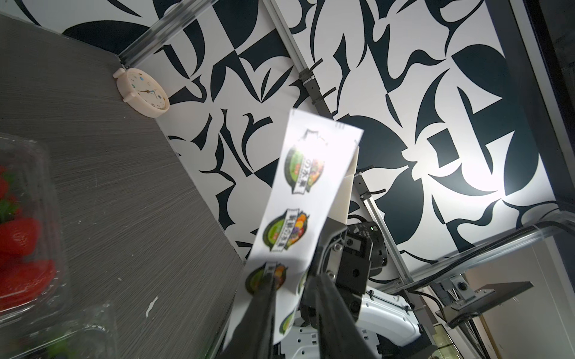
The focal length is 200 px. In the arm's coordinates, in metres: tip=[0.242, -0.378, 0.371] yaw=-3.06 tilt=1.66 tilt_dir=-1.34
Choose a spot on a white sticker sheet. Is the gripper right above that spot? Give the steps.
White sticker sheet: pixel (320, 141)
Where the gripper would land: below the picture
Offset right in the picture ≈ -0.049 m
Offset up in the picture ≈ -0.001 m
Picture right, in the arm's axes = (cos(yaw), sin(yaw)) = (cos(-3.06), sin(-3.06)) = (-0.997, -0.082)
Picture up, in the arm's axes = (-sin(yaw), cos(yaw)) = (0.082, -0.997)
Move = offset right * picture right + offset up * picture up = -0.049 * (-0.997, -0.082) + (-0.001) * (0.082, -0.997) = (0.049, 0.005) m
Target = tip + move = (0.242, -0.378) + (0.049, 0.005) = (0.291, -0.373) m
Length of the move = sqrt(0.049^2 + 0.005^2) = 0.049 m
Lined up (within 0.02 m)? 0.049 >= 0.02, so no
